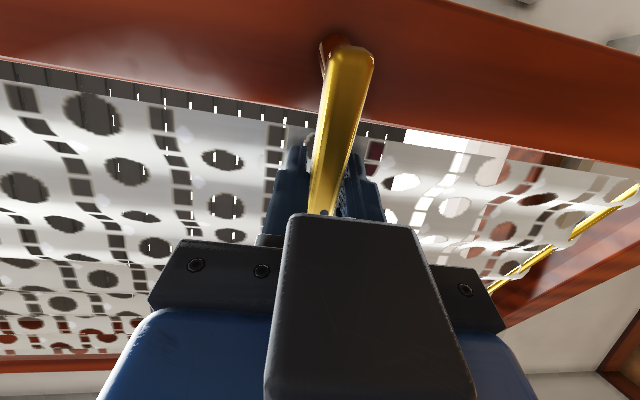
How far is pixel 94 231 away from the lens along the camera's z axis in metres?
0.204

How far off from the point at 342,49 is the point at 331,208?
3.12 inches

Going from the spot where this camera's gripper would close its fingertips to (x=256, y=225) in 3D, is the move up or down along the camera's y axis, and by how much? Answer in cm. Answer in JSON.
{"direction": "down", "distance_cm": 4.2}

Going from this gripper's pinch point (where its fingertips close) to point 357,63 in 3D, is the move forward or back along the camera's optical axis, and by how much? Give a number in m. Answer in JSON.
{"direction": "back", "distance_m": 0.069}

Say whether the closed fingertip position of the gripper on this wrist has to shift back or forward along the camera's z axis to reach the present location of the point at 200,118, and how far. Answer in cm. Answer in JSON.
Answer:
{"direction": "back", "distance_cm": 1.9}

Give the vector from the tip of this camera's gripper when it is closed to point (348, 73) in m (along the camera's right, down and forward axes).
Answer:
(0.008, -0.025, -0.068)

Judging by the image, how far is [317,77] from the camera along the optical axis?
136 millimetres

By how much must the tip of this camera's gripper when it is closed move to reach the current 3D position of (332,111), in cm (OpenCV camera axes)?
(0.3, -1.5, -5.8)

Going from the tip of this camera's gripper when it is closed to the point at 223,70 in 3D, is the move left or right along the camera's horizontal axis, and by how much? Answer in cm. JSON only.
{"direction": "left", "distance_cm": 5.4}

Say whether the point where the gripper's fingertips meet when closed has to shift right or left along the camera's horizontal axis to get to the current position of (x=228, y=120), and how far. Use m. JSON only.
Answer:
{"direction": "left", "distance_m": 0.055}

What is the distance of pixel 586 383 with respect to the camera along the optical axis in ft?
2.460

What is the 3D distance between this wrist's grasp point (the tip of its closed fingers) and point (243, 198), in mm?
70

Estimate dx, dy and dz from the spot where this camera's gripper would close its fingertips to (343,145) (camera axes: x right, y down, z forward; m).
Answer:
(0.008, -0.004, -0.047)

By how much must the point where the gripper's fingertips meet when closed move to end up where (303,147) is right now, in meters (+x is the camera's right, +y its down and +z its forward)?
(-0.012, -0.010, -0.013)

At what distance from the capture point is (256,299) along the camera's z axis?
61mm

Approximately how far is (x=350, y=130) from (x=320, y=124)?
13 millimetres

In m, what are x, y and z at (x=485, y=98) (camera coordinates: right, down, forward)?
(0.103, -0.063, 0.151)

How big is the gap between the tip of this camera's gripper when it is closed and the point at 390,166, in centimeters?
4.7

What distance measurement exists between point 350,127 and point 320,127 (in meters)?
0.013

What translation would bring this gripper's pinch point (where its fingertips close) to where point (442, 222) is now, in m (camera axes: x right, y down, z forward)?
(0.109, 0.042, 0.062)
